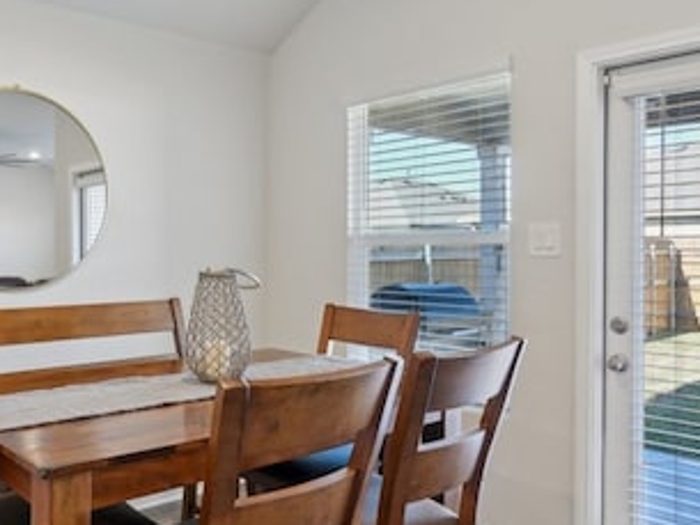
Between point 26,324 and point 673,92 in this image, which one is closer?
point 26,324

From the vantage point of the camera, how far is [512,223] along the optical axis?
2.78 m

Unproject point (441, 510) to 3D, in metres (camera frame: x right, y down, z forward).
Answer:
(0.22, 0.64, 1.83)

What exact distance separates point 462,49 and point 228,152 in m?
1.29

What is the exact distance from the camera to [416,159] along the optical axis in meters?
3.11

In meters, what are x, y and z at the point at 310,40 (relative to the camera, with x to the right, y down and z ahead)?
(-0.22, -1.14, 3.47)

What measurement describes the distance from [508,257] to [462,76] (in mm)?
764

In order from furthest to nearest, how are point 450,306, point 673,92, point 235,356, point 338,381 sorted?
point 450,306 > point 673,92 > point 235,356 > point 338,381

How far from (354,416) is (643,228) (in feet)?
5.37

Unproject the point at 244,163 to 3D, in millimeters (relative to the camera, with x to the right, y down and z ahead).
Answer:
(-580, -531, 3596)

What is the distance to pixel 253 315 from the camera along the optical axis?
143 inches

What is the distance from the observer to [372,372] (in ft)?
4.19

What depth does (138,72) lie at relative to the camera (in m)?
3.12

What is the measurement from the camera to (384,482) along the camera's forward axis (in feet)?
4.79

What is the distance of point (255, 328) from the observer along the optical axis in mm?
3652

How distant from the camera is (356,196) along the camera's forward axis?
3.32 meters

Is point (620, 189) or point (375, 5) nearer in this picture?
point (620, 189)

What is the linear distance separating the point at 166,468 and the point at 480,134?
2031mm

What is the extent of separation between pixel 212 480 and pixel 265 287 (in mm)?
2615

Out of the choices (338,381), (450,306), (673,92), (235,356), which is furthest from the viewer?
(450,306)

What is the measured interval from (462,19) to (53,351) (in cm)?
222

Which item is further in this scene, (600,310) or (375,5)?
(375,5)

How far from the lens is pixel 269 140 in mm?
3697
